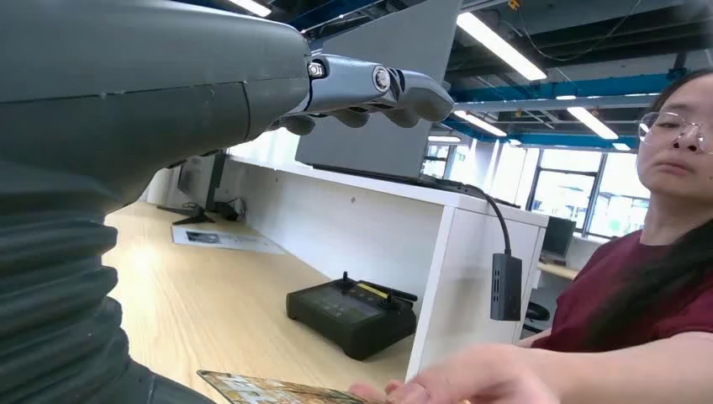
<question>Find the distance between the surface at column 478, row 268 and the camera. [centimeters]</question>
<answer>44.4cm</answer>
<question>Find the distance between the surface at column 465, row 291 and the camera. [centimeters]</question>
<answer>43.7cm</answer>
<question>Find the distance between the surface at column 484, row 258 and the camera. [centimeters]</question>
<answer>44.8cm</answer>
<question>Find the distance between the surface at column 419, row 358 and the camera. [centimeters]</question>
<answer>41.2cm</answer>
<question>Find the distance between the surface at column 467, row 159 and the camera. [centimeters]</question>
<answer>418.6cm</answer>
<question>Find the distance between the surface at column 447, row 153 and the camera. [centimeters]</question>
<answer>418.1cm</answer>
